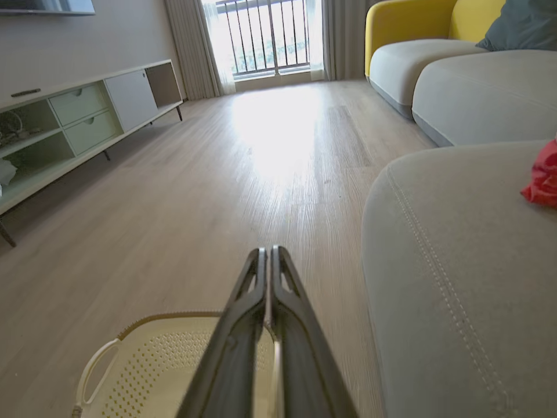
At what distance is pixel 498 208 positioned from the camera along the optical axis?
1.048ft

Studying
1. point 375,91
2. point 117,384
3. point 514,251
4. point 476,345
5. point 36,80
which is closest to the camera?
point 476,345

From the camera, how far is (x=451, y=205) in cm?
35.0

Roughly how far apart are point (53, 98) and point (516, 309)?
1.723 metres

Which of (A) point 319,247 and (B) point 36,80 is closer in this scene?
(A) point 319,247

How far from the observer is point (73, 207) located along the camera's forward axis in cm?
134.8

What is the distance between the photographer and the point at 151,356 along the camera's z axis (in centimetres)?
51.4

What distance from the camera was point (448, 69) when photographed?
3.915 feet

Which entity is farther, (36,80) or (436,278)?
(36,80)

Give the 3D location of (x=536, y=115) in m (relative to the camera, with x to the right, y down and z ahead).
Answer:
(0.619, -0.223, 0.696)

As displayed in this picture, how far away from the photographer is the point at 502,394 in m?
0.192

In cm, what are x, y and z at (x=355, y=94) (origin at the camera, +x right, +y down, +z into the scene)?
(65.4, -97.4, 247.8)

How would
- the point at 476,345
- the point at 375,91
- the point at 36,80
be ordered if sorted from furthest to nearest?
the point at 375,91 → the point at 36,80 → the point at 476,345

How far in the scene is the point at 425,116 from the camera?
1358 mm

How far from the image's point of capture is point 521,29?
1263mm

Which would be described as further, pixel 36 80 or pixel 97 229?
pixel 36 80

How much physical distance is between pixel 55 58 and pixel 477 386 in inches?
93.00

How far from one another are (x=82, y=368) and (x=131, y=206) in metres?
0.782

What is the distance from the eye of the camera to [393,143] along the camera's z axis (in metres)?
1.449

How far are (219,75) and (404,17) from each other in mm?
1963

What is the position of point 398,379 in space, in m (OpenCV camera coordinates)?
(0.141, 0.201, 0.342)

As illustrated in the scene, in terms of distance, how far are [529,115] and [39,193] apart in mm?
2175

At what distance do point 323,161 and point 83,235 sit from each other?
3.535 ft
